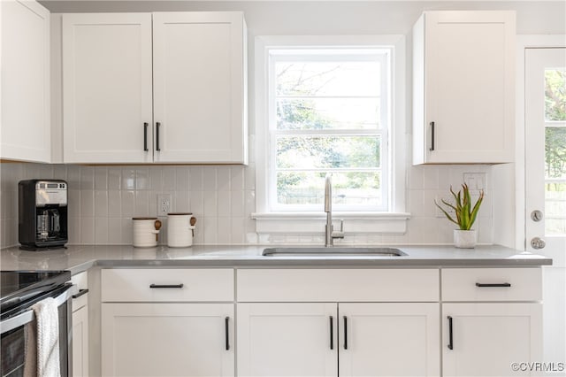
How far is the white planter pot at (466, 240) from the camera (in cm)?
245.9
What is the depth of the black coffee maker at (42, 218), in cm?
237.1
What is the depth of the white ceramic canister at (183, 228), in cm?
252.5
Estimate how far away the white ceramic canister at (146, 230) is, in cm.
253.1
